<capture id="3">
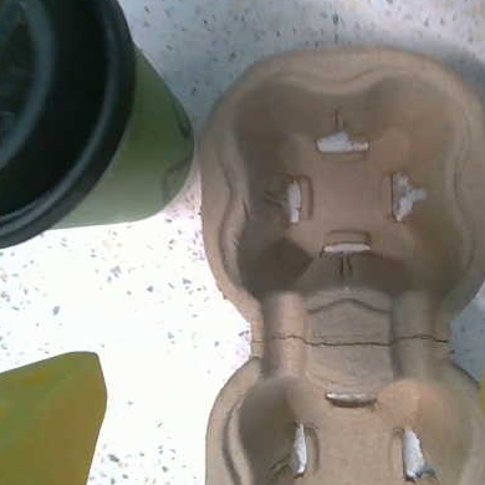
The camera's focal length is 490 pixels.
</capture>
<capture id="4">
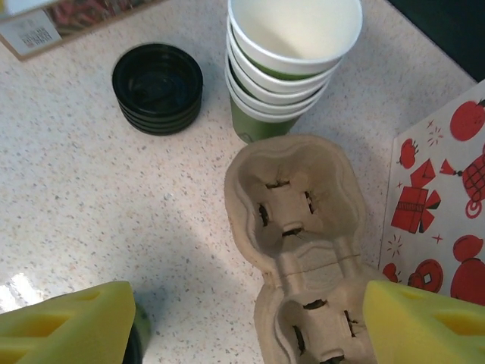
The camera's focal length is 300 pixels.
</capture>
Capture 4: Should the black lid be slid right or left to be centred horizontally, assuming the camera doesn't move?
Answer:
Right
